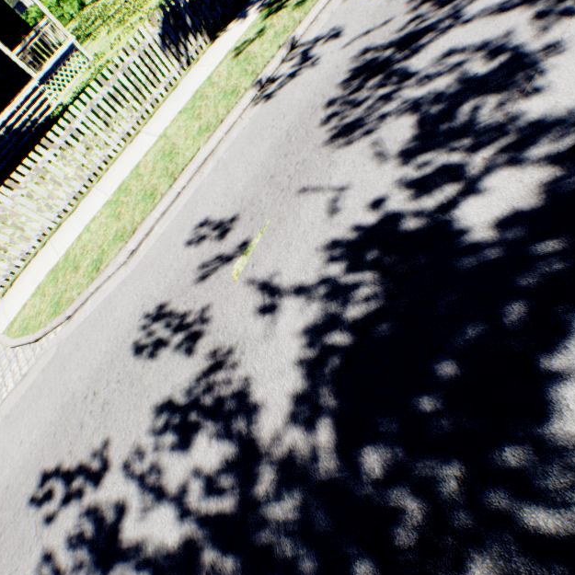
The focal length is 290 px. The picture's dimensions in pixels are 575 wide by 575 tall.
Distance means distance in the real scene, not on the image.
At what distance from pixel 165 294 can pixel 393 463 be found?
360cm

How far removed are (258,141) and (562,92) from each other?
12.7 feet

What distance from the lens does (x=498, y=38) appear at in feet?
11.7

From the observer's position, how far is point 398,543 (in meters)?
2.07

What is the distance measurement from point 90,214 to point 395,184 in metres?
6.54

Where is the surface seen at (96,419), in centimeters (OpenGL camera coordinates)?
(-253, -174, -390)

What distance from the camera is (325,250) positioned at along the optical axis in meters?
3.40

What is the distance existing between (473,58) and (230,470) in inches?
214

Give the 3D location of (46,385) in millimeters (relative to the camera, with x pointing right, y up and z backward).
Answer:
(-3866, -1574, -4712)

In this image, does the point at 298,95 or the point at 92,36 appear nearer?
the point at 298,95

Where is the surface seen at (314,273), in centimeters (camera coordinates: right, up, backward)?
(30, 16, -333)

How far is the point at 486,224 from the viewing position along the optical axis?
2702 mm

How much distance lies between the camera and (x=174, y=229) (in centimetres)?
502

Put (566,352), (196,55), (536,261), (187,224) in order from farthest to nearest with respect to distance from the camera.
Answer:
(196,55)
(187,224)
(536,261)
(566,352)

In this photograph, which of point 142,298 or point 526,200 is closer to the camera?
point 526,200

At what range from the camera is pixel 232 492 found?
2.72m

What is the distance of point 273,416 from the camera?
285 centimetres

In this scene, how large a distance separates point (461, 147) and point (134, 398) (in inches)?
190

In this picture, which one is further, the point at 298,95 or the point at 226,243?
the point at 298,95

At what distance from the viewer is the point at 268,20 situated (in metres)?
6.69

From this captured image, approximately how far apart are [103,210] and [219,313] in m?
4.56

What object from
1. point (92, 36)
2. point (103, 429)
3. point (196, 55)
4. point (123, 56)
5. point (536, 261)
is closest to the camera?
point (536, 261)

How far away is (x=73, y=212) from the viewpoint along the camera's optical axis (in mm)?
7106
